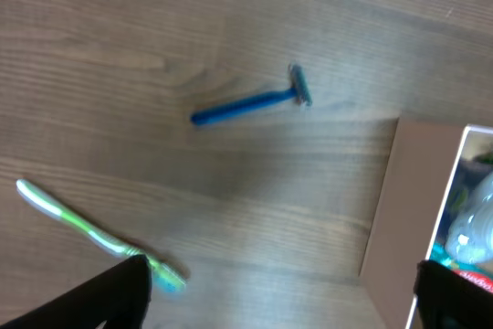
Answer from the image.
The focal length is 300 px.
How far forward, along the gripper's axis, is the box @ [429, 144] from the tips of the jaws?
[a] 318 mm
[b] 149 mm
b
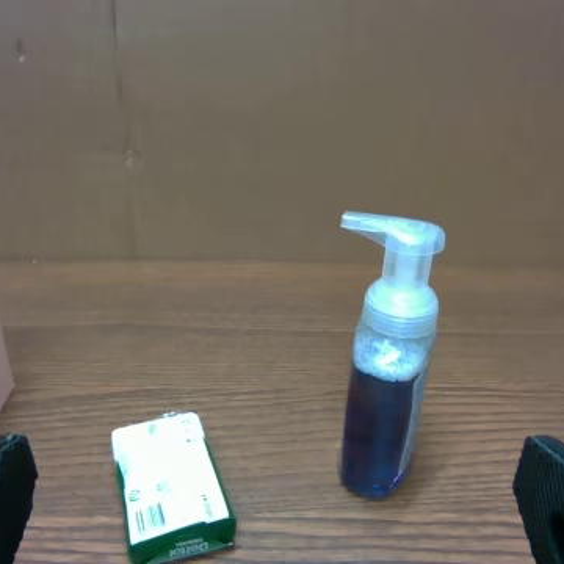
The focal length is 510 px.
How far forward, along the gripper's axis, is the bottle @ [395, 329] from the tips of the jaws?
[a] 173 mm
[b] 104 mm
a
